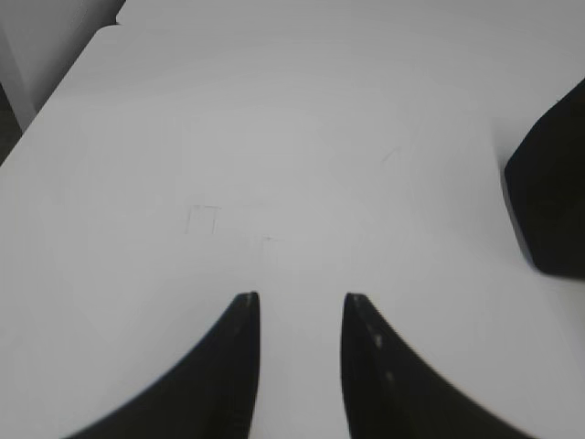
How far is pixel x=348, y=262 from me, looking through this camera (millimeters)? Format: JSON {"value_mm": 396}
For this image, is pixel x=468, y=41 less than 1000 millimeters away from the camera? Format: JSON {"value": true}
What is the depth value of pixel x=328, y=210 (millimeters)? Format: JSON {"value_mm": 432}
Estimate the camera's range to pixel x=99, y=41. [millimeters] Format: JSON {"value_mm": 599}
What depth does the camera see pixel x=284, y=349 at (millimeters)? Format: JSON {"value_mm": 341}
